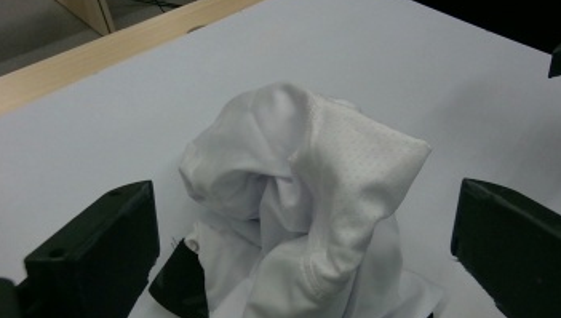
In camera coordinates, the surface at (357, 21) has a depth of 462 millimeters.
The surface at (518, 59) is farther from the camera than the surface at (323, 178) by 289 millimeters.
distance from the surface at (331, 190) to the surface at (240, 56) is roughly 318 millimeters
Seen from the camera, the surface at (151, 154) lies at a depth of 302 millimeters.
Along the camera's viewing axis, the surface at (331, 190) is 119 millimeters out.
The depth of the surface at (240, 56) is 403 millimeters.
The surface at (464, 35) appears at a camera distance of 444 millimeters.
